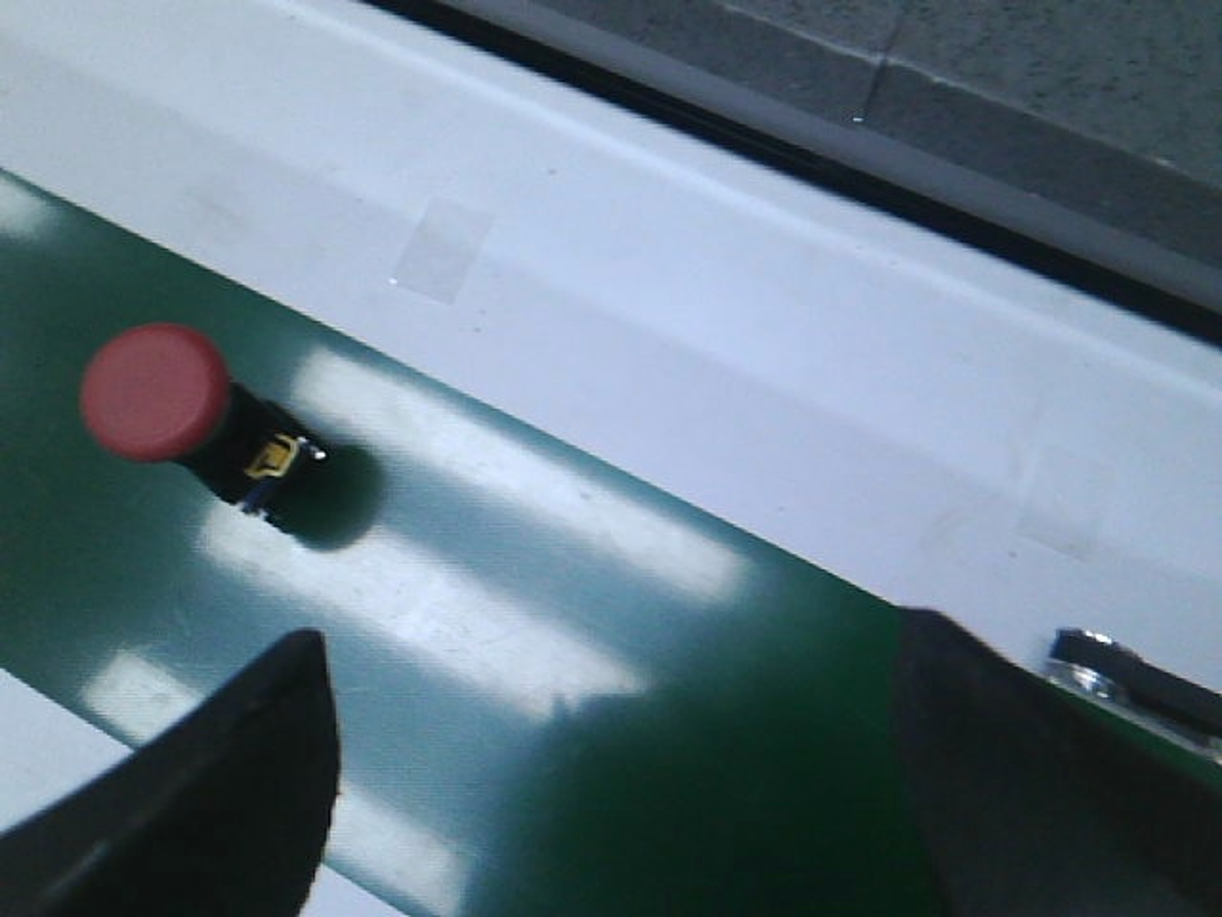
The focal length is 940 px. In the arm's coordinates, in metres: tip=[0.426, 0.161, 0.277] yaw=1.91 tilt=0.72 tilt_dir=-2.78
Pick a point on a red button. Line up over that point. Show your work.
Red button: at (155, 390)
Going straight down, the gripper lands at: (641, 754)
Gap right in the image ≈ -0.108 m
Gap up in the image ≈ 0.076 m
Image right, in the arm's axes = (cos(yaw), sin(yaw)) = (cos(1.91), sin(1.91)) = (-0.333, 0.943)
Image up, in the arm's axes = (-sin(yaw), cos(yaw)) = (-0.943, -0.333)
Move = gap right × image right + gap up × image up = -0.108 × (-0.333, 0.943) + 0.076 × (-0.943, -0.333) = (-0.036, -0.127) m
Goal = tip + move = (0.426, 0.161) + (-0.036, -0.127) = (0.390, 0.034) m
Distance to move = √((-0.036)² + (-0.127)²) = 0.132 m
Lined up before moving (within 0.02 m)? 0.132 ≥ 0.02, so no
